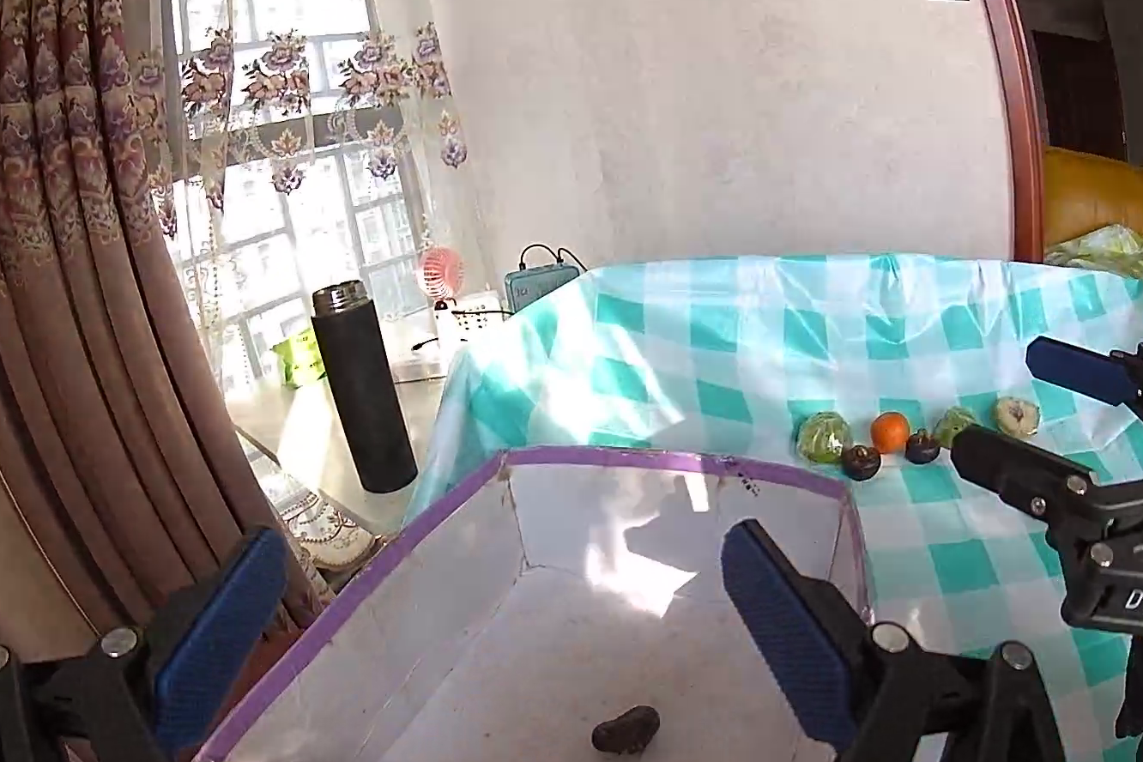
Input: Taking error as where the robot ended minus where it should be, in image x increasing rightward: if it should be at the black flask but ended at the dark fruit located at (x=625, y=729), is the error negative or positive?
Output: Positive.
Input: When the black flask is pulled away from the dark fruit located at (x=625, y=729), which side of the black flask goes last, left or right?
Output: Right.
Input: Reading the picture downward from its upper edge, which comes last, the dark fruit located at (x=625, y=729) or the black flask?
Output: The dark fruit.
